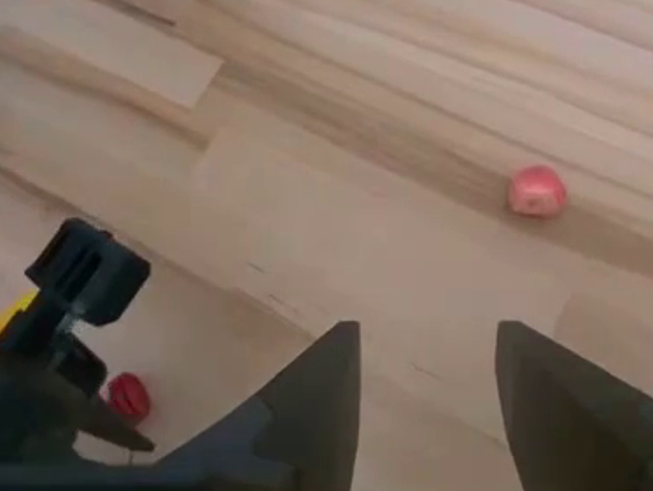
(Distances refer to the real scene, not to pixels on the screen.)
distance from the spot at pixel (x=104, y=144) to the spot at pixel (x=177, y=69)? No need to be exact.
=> 0.07 m.
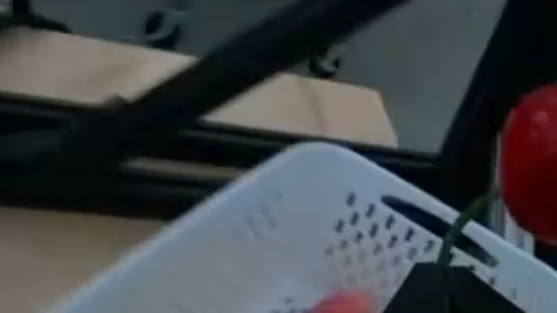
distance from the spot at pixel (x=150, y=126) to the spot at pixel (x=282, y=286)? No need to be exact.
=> 0.10 m.
